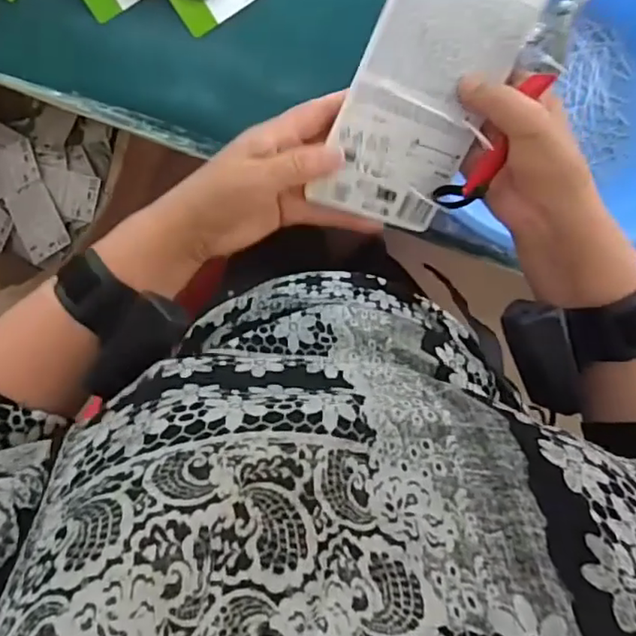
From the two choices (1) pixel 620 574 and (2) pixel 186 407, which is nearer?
(1) pixel 620 574

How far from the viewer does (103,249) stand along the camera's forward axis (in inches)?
14.36

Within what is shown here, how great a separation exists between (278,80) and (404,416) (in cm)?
48.9

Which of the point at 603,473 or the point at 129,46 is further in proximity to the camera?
the point at 129,46

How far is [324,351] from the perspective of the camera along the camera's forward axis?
36.2 cm

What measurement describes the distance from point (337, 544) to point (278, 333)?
0.152m

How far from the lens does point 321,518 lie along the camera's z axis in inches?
9.35

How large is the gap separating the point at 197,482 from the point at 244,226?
19.4cm

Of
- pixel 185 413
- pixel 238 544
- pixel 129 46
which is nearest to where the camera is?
pixel 238 544

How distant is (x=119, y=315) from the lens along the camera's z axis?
355mm

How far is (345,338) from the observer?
1.189 ft

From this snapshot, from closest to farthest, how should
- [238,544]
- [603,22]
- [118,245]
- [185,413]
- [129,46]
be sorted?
1. [238,544]
2. [185,413]
3. [118,245]
4. [603,22]
5. [129,46]

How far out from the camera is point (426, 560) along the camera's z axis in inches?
9.21

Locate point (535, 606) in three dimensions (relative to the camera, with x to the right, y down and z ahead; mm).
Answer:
(70, 92, 224)

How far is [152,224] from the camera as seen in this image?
357 millimetres

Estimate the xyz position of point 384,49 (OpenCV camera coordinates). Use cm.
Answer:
(3.9, -16.4, 33.9)

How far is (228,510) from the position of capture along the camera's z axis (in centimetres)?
22.4

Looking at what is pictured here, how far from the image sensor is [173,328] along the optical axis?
347mm

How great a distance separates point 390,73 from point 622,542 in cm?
26.0

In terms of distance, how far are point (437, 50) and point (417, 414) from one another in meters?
0.222

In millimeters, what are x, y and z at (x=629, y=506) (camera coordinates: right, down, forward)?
(115, 67, 250)

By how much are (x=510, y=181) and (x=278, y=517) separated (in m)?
0.254

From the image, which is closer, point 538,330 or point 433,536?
point 433,536
